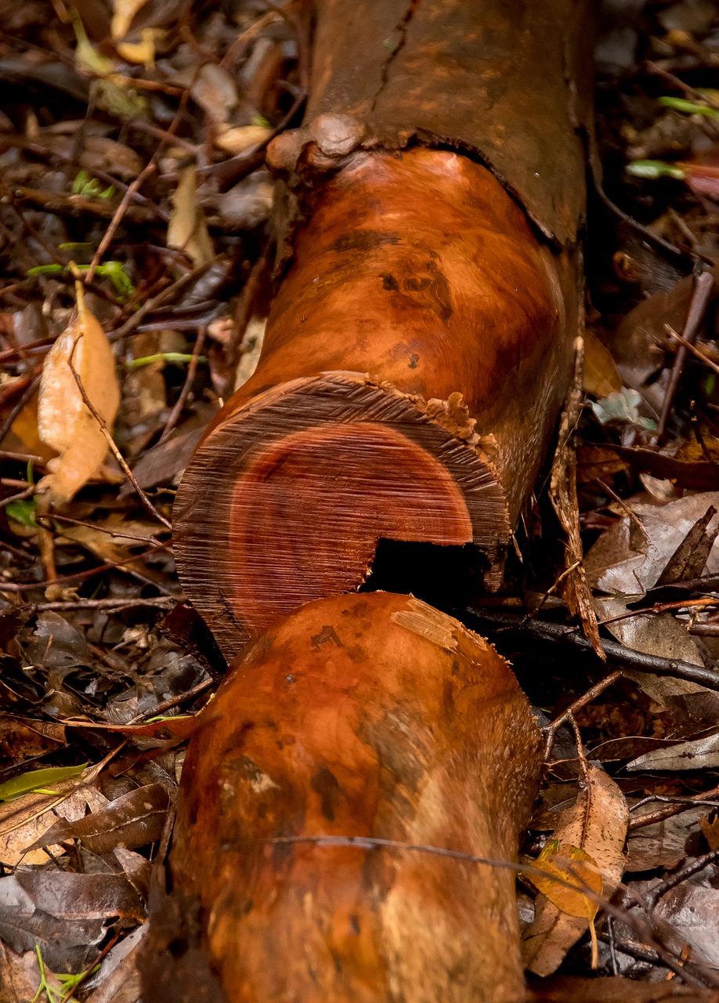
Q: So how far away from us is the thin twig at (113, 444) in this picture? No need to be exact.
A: 54 centimeters.
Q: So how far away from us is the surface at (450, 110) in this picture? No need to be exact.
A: 54 centimeters.
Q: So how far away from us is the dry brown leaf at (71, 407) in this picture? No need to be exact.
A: 59 centimeters.
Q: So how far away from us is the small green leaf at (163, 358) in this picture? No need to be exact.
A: 66 centimeters.
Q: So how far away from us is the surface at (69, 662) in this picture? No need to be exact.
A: 54 centimeters.
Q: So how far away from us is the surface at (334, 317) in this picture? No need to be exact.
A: 45 centimeters.
